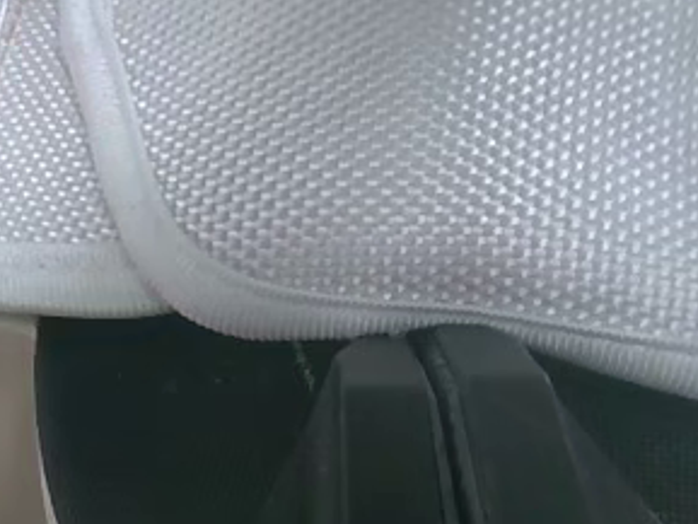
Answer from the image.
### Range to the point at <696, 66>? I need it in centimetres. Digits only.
10.2

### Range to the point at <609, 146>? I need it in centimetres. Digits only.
9.6

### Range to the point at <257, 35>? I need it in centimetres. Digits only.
10.8

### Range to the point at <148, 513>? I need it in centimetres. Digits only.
9.6

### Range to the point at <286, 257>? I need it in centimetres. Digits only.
9.4

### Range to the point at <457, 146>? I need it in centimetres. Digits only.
9.6

